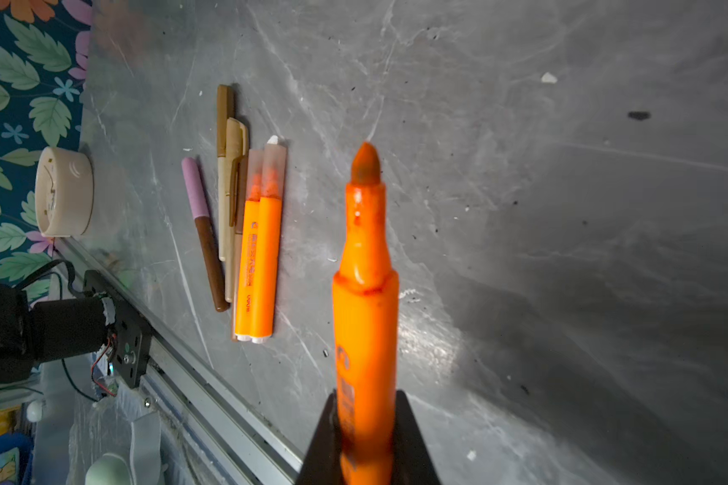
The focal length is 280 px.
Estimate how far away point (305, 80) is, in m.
0.20
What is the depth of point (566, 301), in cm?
11.7
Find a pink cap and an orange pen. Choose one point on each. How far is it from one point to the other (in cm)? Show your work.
Pink cap: at (195, 188), depth ≈ 25.6 cm
Orange pen: at (242, 322), depth ≈ 20.9 cm
Difference in the image plane ≈ 12.0 cm
Depth difference = 25.6 − 20.9 = 4.7 cm
Total distance = √(difference in the image plane² + depth difference²) = √(12.0² + 4.7²) = 12.9 cm
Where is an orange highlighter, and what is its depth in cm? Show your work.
Position in the image: (369, 413)
Opposite edges: (334, 324), (397, 324)
Span in pixels = 397 − 334 = 63 px
True span ≈ 1.3 cm
Depth = focal length × true span / span in pixels = 280 × 1.3 / 63 = 5.8 cm
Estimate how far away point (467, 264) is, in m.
0.14
